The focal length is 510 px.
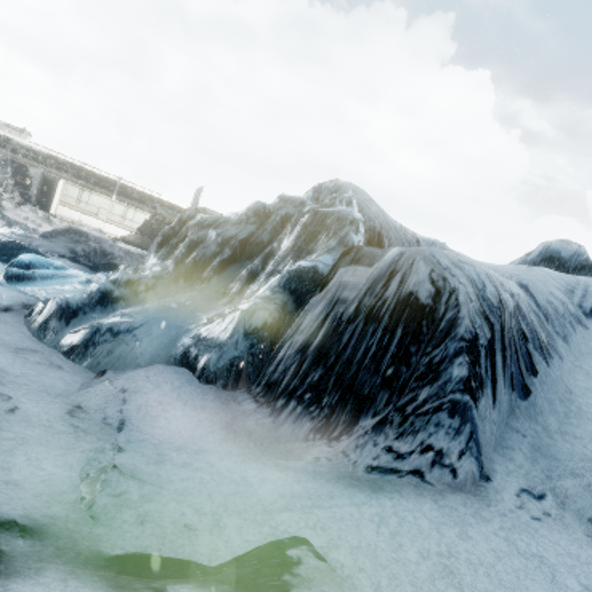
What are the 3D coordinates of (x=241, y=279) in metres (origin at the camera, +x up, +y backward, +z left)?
(0.25, -9.19, 1.02)

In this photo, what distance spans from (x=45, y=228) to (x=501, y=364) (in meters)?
34.5

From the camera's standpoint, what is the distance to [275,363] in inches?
272

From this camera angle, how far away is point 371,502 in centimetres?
437

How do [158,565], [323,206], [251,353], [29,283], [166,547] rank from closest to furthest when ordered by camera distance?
1. [158,565]
2. [166,547]
3. [251,353]
4. [323,206]
5. [29,283]

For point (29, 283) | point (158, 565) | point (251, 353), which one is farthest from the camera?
point (29, 283)

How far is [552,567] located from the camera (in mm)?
3885

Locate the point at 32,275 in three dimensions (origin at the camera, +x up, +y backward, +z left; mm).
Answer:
(525, -12422, 6735)

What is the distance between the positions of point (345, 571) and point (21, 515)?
233cm

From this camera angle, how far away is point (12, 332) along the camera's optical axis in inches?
323

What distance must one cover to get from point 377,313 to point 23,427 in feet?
13.3

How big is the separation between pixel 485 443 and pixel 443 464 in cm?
57

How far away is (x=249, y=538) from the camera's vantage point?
3.66m

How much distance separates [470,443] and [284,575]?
94.4 inches

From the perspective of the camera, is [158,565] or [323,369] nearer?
[158,565]

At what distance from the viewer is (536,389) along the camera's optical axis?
6.40 meters

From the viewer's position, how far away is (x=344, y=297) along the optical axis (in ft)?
21.7

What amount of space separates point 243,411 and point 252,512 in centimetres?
254

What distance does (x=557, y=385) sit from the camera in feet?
22.1

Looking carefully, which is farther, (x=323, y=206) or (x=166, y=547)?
(x=323, y=206)

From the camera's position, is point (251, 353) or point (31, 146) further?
point (31, 146)

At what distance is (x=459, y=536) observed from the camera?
4.04 meters

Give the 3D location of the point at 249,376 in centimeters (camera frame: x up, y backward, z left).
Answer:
(-115, -714, 68)
